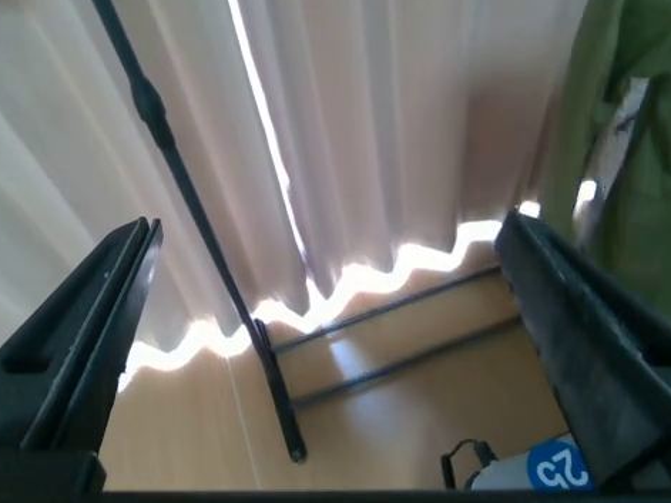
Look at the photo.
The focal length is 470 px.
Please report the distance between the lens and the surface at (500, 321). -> Roughly 118.6 cm.
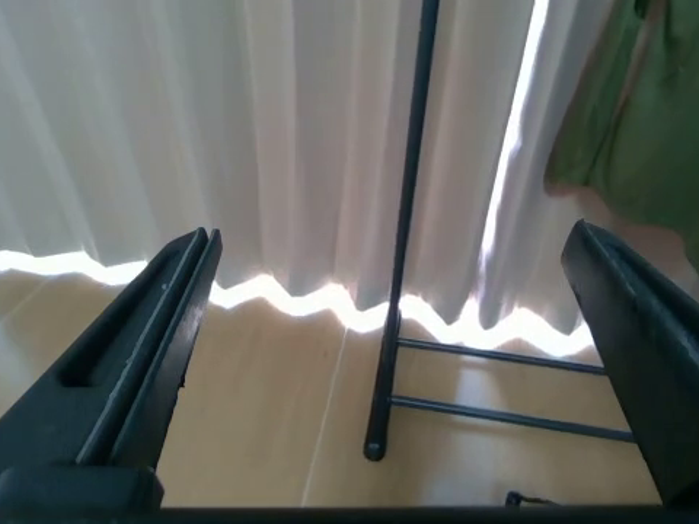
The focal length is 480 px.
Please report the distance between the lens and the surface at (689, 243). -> Roughly 71.0 cm.
